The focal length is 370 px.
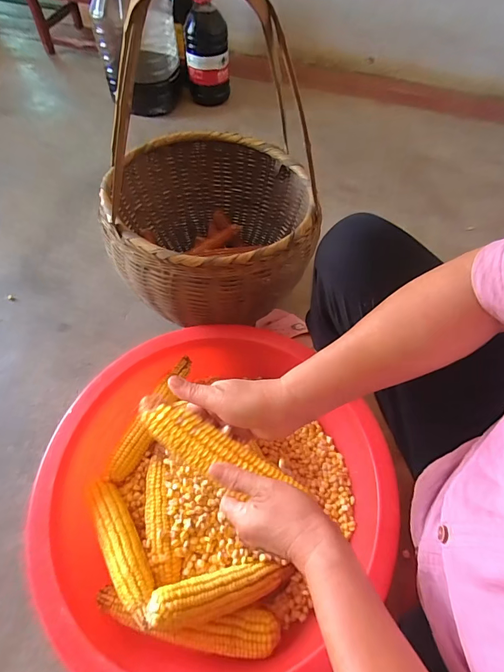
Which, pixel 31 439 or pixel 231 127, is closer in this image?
pixel 31 439

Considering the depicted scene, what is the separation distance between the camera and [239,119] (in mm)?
1307

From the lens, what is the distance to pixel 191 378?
0.754 m

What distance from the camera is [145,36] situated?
124.0cm

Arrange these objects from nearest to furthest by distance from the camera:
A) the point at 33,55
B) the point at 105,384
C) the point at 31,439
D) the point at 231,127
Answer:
the point at 105,384 < the point at 31,439 < the point at 231,127 < the point at 33,55

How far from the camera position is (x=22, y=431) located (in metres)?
0.723

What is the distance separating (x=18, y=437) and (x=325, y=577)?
2.171 ft

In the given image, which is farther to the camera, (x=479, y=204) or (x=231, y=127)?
(x=231, y=127)

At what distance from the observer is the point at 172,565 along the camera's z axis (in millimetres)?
538

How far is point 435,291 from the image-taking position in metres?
0.323

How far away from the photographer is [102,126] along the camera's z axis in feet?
4.675

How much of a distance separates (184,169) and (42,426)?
0.624 m

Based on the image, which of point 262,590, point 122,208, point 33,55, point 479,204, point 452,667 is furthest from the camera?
point 33,55

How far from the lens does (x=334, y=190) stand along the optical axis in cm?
111.5

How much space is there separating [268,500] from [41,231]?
0.986 meters

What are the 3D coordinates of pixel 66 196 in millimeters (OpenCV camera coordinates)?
(-547, -415, 1074)

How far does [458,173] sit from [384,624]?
4.589ft

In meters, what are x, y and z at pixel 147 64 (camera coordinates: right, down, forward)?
(-0.350, -0.907, 1.189)

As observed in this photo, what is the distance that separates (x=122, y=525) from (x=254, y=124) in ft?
4.338

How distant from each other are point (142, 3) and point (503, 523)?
0.624 m

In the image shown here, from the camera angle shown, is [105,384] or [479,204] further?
[479,204]

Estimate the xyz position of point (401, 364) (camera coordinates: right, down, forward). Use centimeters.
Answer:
(13.3, 2.4, 32.9)

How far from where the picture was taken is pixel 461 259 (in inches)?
12.82
